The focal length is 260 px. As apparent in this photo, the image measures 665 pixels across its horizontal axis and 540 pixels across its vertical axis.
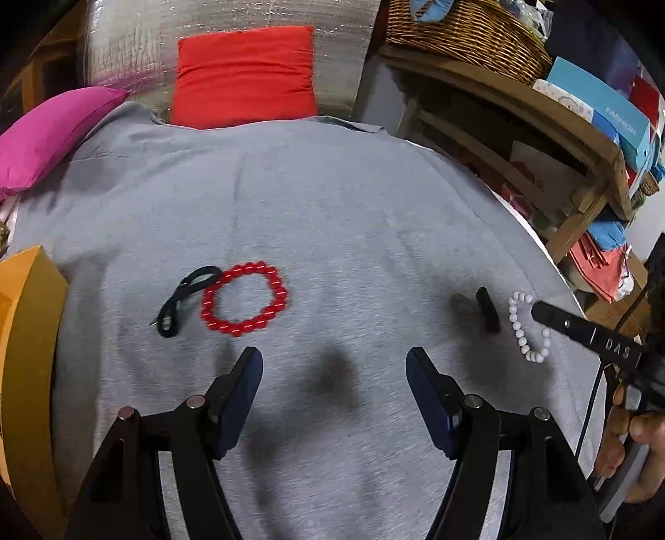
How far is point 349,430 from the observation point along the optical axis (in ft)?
0.45

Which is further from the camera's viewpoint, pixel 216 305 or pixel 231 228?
pixel 231 228

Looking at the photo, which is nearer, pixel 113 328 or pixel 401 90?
pixel 113 328

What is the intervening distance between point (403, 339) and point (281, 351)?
0.09m

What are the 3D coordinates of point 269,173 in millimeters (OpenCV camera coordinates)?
(-81, -145, 301)

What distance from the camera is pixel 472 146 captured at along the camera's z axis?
632mm

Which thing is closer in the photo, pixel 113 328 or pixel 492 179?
pixel 113 328

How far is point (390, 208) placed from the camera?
289mm

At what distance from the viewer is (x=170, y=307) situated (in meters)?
0.16

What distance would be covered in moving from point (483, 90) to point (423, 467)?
64.2 centimetres

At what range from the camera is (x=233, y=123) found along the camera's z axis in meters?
0.49

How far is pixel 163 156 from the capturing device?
31.3 cm

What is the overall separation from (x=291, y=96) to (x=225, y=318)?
62.5 centimetres

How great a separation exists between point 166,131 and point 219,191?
0.31 m

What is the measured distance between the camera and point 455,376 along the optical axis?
0.17m

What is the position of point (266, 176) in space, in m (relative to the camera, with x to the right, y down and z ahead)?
(-0.083, -0.139, 0.296)

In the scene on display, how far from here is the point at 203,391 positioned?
137 millimetres

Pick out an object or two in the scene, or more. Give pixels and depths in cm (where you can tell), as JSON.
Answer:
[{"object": "grey cloth", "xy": [332, 200], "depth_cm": 27.9}, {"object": "pink cushion", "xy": [50, 137]}, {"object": "wooden shelf", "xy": [539, 124]}, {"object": "wicker basket", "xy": [466, 33]}, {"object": "orange box", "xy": [25, 332]}, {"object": "red bead bracelet", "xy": [282, 295]}]
